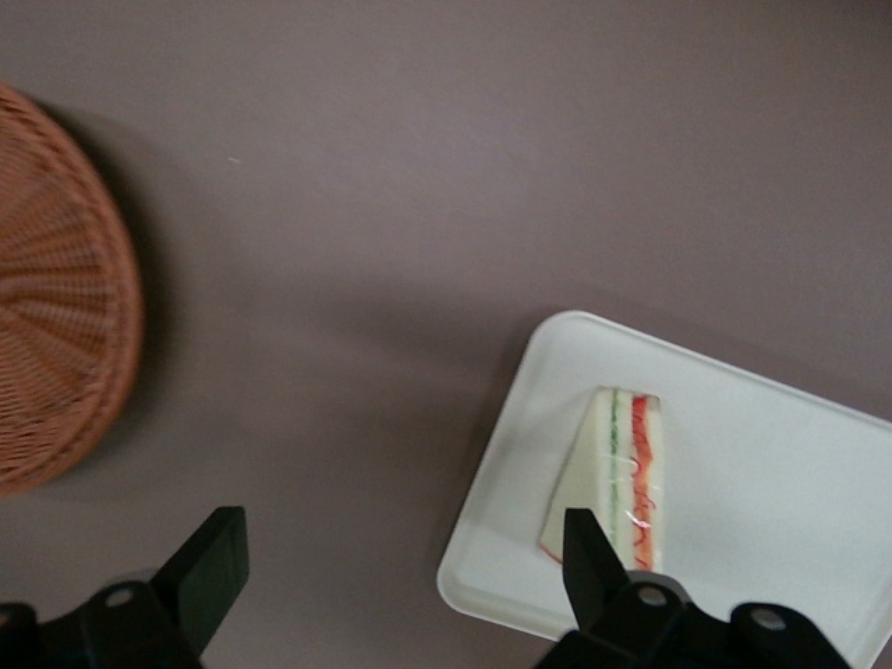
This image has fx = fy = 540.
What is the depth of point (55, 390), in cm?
39.7
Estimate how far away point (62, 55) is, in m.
0.361
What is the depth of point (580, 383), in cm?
40.7
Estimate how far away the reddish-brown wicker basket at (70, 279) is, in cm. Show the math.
Real span ≈ 21.2 cm
Edges: (71, 140), (71, 466)
Span in pixels = 466 - 140 = 326 px
Depth = focal length * real span / span in pixels = 540 * 21.2 / 326 = 35.1 cm
